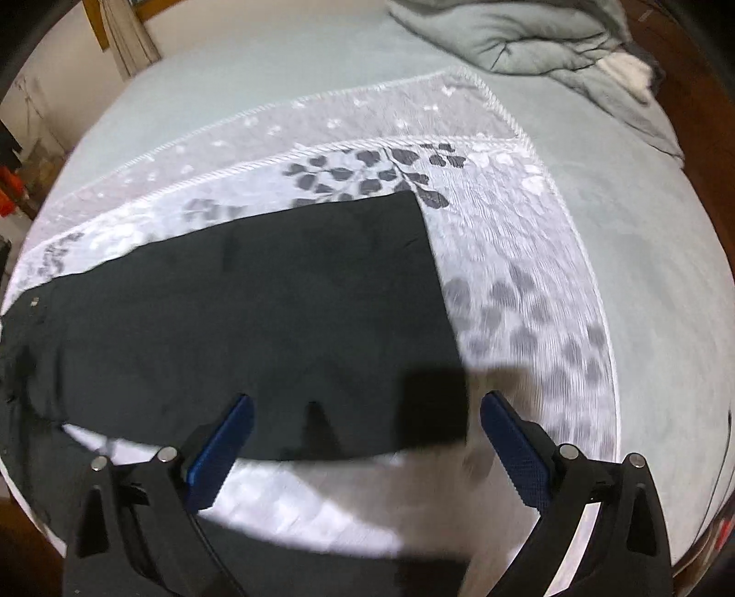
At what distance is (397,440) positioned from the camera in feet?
0.544

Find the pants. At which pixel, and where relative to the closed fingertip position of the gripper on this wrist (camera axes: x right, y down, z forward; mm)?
[229,312], offset (-106, -37, 67)

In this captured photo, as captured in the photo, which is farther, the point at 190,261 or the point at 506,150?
the point at 506,150

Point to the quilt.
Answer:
[528,36]

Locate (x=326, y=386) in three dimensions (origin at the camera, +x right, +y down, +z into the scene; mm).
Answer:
(-26, 46, 172)

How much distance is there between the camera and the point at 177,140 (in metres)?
0.342

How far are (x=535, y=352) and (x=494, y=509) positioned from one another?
119 millimetres

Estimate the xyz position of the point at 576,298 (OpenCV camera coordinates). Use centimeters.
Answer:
(17.9, -1.3, 19.4)

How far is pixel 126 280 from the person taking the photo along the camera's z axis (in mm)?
221

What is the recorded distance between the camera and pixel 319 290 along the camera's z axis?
0.644 ft

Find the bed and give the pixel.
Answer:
(643, 239)

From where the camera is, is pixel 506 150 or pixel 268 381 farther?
pixel 506 150

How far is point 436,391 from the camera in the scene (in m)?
0.171

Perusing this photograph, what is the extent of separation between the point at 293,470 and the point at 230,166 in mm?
339

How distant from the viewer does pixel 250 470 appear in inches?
6.54

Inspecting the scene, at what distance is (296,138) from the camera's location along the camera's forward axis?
0.963ft

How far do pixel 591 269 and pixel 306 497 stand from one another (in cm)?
30.5

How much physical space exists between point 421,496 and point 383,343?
10.8 centimetres

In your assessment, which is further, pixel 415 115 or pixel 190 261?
pixel 415 115

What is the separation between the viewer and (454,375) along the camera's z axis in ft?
0.571

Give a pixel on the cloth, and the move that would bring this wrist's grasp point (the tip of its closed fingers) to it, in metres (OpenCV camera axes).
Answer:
[528, 294], offset (0.126, -0.052, 0.069)
